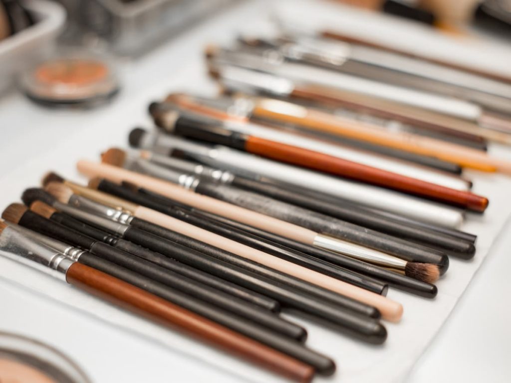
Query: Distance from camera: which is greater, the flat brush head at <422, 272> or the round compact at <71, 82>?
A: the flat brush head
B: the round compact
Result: B
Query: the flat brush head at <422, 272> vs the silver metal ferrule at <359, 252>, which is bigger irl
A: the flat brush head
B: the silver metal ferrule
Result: B
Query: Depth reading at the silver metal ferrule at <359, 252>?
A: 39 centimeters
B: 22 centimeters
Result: A
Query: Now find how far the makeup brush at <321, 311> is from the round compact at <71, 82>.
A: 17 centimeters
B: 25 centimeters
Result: B
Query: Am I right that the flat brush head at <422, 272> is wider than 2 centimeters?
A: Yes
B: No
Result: B
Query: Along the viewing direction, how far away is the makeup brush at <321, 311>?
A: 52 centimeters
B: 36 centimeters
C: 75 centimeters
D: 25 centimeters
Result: B
